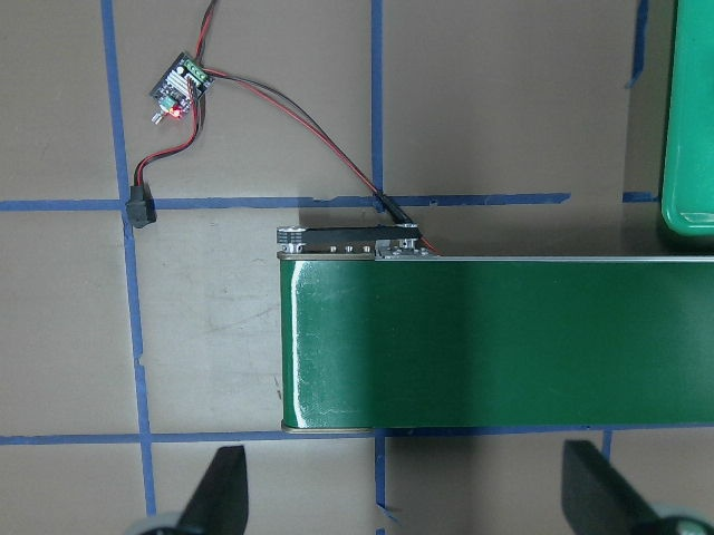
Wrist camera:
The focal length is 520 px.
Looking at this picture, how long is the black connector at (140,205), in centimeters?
3.8

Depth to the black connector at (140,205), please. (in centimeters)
47.3

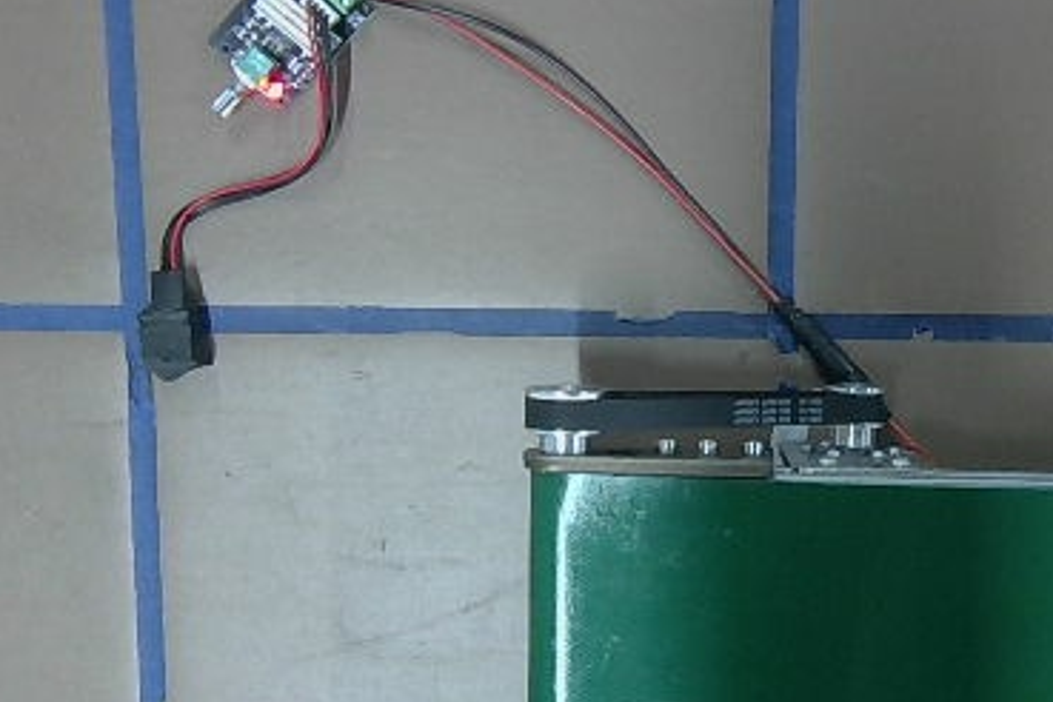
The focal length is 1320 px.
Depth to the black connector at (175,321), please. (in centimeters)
47.4

